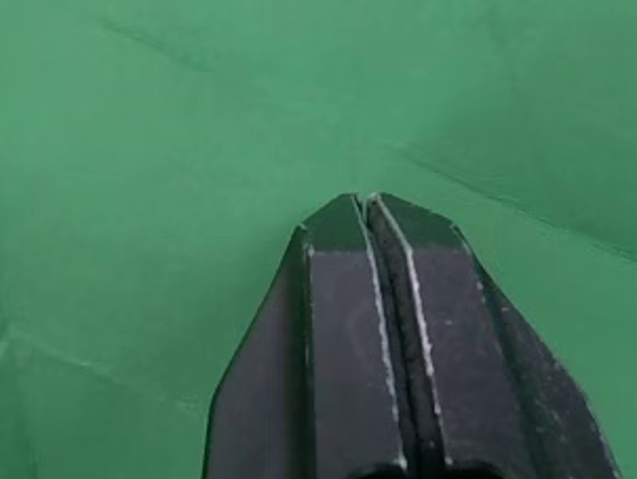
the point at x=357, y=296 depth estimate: 2.7in.
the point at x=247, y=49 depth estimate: 4.4in.
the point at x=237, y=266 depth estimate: 3.8in.
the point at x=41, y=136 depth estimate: 4.0in.
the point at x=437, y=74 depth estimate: 4.4in.
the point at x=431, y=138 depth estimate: 4.3in.
